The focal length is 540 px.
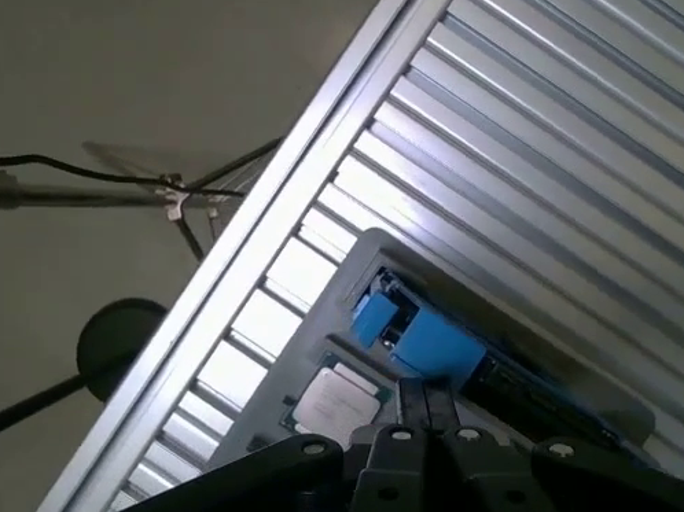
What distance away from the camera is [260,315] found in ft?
1.13

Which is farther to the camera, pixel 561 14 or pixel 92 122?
pixel 92 122

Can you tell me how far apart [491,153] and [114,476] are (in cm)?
31.5

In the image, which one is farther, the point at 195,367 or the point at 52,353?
the point at 52,353

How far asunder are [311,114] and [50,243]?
1.08 meters

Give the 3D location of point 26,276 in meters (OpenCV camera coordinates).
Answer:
(-0.687, 0.044, 1.221)

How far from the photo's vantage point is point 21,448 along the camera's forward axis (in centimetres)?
126.2

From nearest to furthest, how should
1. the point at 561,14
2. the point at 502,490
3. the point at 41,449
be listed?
the point at 502,490
the point at 561,14
the point at 41,449

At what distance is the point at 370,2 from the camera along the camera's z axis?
3.666 ft

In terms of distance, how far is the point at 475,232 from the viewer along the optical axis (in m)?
0.33

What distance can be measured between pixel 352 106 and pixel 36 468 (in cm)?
128.7

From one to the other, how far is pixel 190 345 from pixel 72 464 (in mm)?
109

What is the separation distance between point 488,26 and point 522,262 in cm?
14.8

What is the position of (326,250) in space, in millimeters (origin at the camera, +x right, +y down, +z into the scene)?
(-9, -4, 338)

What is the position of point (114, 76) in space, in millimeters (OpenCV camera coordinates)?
(-488, -388, 1171)

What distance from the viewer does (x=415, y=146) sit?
0.33m

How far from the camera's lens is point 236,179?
3.505 ft

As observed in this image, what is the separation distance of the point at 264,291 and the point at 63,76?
3.553ft

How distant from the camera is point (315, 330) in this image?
0.33 metres

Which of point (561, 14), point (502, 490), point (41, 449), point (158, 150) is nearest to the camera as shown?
point (502, 490)

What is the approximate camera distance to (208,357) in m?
0.35

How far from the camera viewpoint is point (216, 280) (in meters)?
0.34

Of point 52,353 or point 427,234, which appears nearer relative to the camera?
point 427,234
